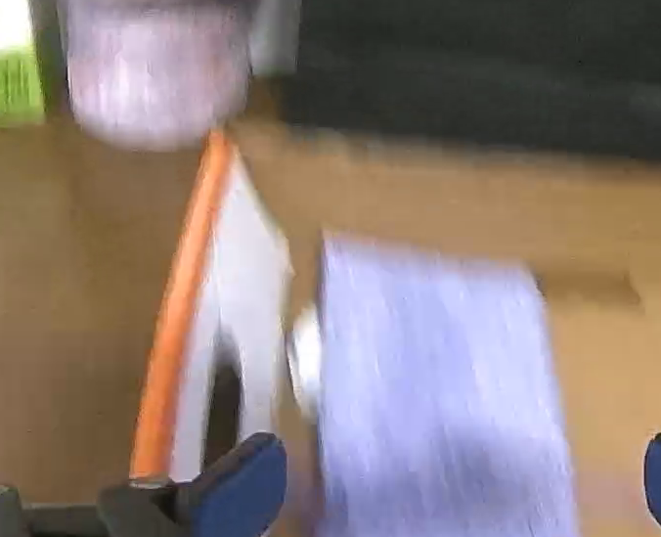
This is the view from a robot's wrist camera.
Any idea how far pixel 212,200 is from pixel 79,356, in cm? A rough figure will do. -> 9 cm
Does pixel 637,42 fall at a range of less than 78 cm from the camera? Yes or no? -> yes
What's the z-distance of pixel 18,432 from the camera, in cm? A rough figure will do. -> 27 cm
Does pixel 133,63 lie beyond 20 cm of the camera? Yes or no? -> yes
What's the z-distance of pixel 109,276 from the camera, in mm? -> 326 mm
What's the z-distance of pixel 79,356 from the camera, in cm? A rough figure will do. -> 29 cm
